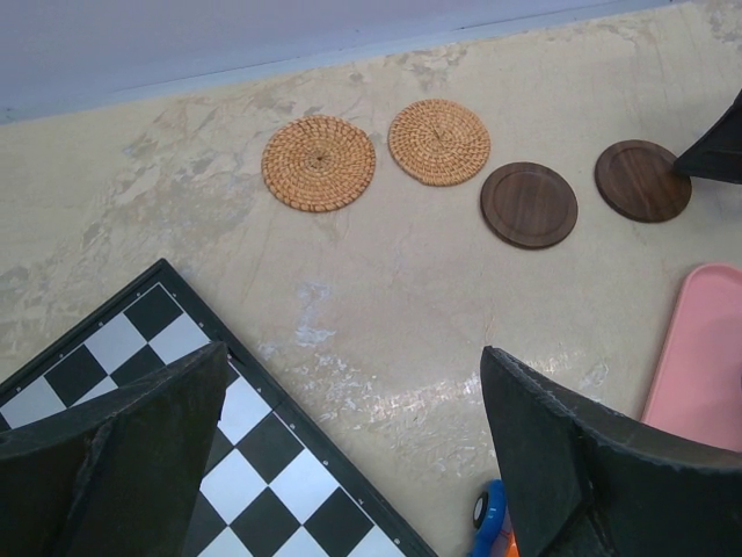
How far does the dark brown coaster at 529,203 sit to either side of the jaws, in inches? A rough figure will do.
6 inches to the right
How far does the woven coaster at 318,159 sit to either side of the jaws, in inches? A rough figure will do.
2 inches to the left
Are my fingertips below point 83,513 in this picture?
no
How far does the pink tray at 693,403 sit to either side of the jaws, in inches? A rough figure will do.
10 inches to the right
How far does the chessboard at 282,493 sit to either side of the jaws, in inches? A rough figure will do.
2 inches to the left
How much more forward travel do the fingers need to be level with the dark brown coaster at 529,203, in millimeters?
249 millimeters
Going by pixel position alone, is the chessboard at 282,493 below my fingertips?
yes
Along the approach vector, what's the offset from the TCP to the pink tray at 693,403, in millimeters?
83 millimeters
